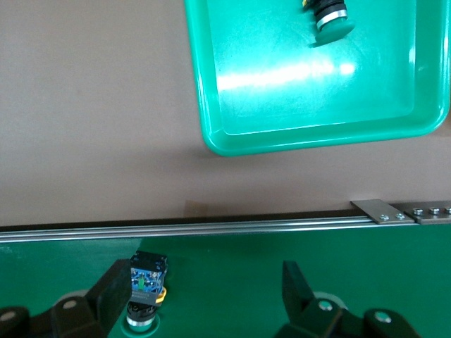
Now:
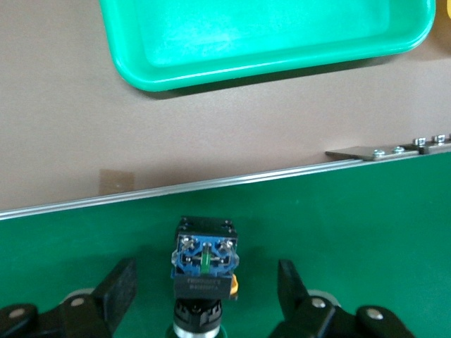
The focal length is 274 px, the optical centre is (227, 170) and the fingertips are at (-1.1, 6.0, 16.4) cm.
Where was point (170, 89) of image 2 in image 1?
[238, 154]
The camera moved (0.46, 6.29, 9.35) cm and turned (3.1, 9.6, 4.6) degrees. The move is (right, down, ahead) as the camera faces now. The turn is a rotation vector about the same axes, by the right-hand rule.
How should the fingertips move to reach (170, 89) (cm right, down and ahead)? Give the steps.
Match in image 1: (238, 154)
Lens distortion: small
With the camera's turn undone = (238, 154) rotated by (-3.1, -9.6, -4.6) degrees = (191, 170)
Shift in y = 170 − 89 = 81 px
Pixels from centre = 170 − 170 = 0 px
Depth = (focal length × move down − pixels from centre × move ahead) / shift = (274 × 6.29 − 0 × 9.35) / 81 = (1723.46 − 0) / 81 = 1723.46 / 81 = 21.3 cm
Right of the camera = (x − centre x) × depth / focal length = (170 − 227) × 21.3 / 274 = -4.4 cm
Down from the camera = (y − centre y) × depth / focal length = (89 − 170) × 21.3 / 274 = -6.3 cm
Offset = (right, down, depth) − fingertips = (-4.4, -6.3, 21.3) − (-1.1, 6.0, 16.4) = (-3.3, -12.3, 4.9) cm
Would the fingertips close on that exact spot? no
